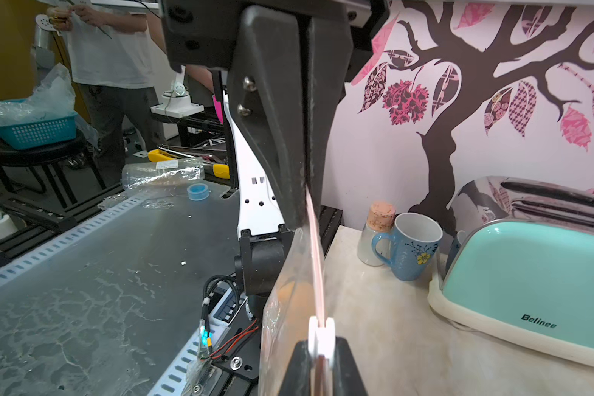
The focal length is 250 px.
If the gripper were directly over the blue mug at column 416, row 235 but should be over the toaster at column 552, row 274, which way should it shift to correct the error, left or right?
A: left
B: right
=> B: right
If I want to set a napkin beside the toaster at column 552, row 274 on the side facing the blue mug at column 416, row 235, which side of the toaster at column 552, row 274 is that in the image, right or left?
A: left
B: right
=> A: left
